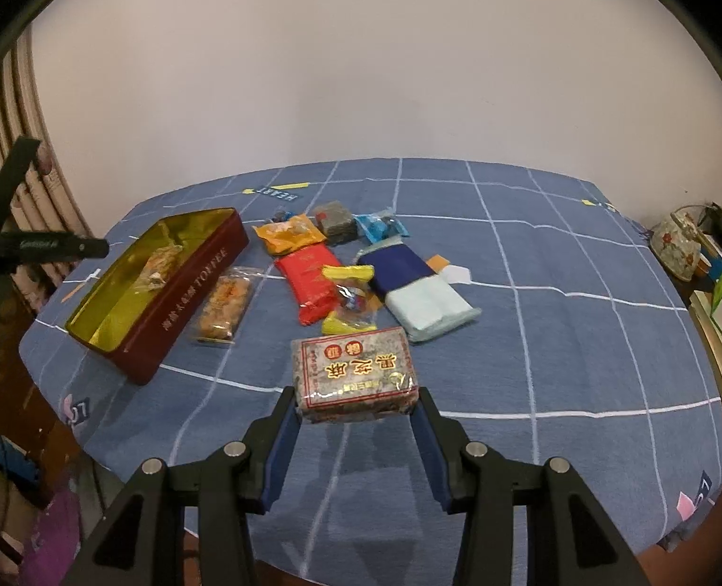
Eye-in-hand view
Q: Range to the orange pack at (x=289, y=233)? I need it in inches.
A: roughly 12.5 in
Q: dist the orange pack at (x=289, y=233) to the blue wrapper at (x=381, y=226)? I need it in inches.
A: roughly 4.1 in
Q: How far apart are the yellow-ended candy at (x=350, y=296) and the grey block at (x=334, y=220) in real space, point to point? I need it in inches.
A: roughly 5.1 in
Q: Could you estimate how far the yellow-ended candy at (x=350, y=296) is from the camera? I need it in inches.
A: roughly 8.8 in
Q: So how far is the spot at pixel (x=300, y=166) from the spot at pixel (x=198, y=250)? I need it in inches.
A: roughly 14.7 in
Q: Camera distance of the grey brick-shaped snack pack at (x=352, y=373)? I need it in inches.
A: roughly 4.3 in
